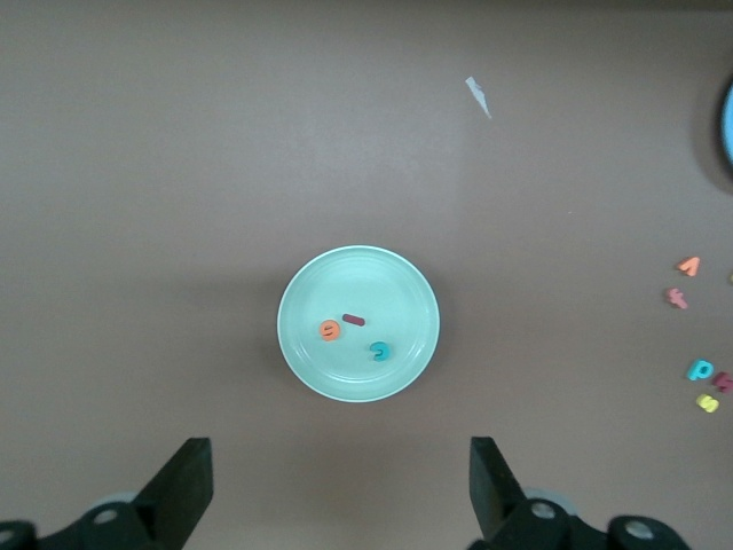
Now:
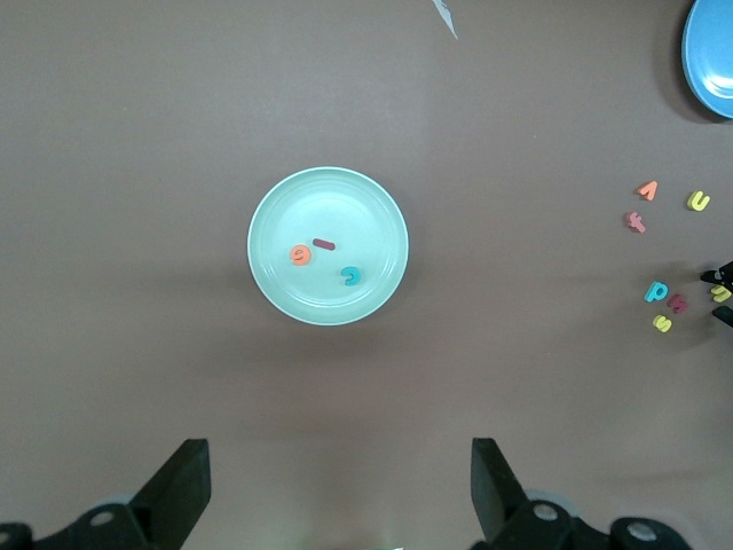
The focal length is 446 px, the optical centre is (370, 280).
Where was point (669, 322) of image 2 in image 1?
[715, 402]
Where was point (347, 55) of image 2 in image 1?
[381, 135]
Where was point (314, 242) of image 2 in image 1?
[344, 317]
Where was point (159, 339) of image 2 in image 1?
[187, 410]
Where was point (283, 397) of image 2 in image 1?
[308, 470]
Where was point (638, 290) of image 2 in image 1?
[680, 367]
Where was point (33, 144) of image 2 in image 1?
[76, 222]
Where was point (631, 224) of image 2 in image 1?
[671, 300]
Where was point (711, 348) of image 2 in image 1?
out of view
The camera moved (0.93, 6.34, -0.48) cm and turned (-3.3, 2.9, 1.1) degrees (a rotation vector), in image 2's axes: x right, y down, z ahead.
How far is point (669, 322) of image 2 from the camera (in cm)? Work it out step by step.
Match in image 1: (715, 402)
Lens distortion: small
Without the rotation = (715, 402) rotated by (3.3, -2.9, -1.1) degrees = (678, 365)
Parallax in y = 365 − 322 = 43 px
Pixels from centre = 365 − 280 = 85 px
Depth = (focal length × move down − pixels from centre × move ahead) ÷ parallax = (446 × 6.34 − 85 × (-0.48)) ÷ 43 = (2827.64 − (-40.8)) ÷ 43 = 2868.44 ÷ 43 = 66.7 cm
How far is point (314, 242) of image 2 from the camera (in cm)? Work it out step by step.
Match in image 1: (344, 317)
Lens distortion: small
Without the rotation = (344, 317) rotated by (3.3, -2.9, -1.1) degrees = (322, 292)
Parallax in y = 292 − 242 = 50 px
Pixels from centre = 292 − 280 = 12 px
Depth = (focal length × move down − pixels from centre × move ahead) ÷ parallax = (446 × 6.34 − 12 × (-0.48)) ÷ 50 = (2827.64 − (-5.76)) ÷ 50 = 2833.4 ÷ 50 = 56.7 cm
